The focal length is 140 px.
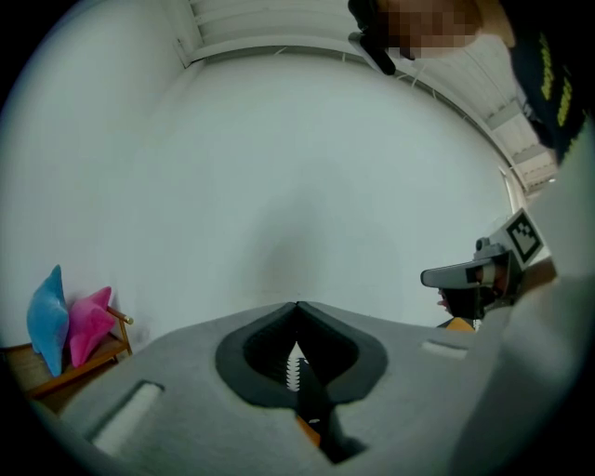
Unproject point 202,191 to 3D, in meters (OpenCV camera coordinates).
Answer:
(-0.394, -0.184, 0.498)

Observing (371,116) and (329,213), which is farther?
(371,116)

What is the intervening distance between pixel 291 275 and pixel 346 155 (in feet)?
1.839

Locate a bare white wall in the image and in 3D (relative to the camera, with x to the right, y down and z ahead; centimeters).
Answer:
(297,167), at (0.0, -28.0, 53.6)

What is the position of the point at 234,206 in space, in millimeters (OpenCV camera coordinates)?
(-241, -114, 502)

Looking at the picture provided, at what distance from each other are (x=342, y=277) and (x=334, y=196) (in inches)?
12.36

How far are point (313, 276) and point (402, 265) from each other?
1.290ft

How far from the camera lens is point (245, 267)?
484 millimetres

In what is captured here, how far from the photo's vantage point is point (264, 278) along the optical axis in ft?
1.591

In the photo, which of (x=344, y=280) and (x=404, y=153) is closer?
(x=344, y=280)

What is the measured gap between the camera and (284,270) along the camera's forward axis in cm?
49.2

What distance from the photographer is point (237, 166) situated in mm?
519

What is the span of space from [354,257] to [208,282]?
1.854 feet

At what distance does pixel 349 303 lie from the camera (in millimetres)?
491

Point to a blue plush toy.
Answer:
(64, 321)

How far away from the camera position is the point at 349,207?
53.2cm

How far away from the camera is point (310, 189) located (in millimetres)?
529

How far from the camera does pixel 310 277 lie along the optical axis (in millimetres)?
495
